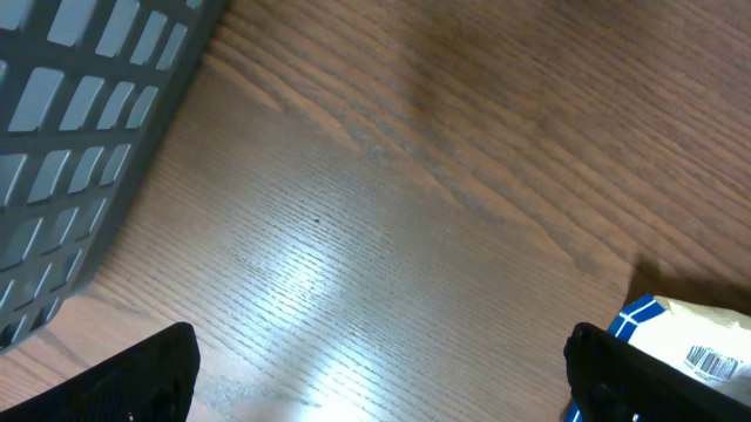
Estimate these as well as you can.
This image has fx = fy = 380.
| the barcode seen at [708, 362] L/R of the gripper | right |
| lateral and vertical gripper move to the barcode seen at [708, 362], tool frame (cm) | 21.8 right, 12.7 down |
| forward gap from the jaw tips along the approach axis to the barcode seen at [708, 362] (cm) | 11.0 |
